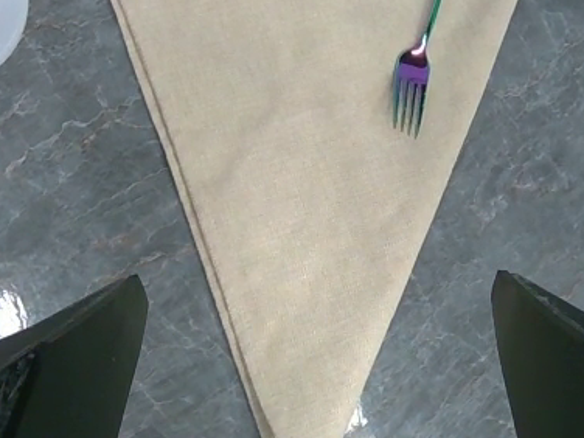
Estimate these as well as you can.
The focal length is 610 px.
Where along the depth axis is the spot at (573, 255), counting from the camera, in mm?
428 millimeters
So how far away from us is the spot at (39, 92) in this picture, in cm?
32.5 centimeters
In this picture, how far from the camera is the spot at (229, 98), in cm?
35.1 centimeters
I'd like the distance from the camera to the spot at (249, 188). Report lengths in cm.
35.5 centimeters
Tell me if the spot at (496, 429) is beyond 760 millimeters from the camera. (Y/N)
N
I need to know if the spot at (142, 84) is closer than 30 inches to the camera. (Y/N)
Y
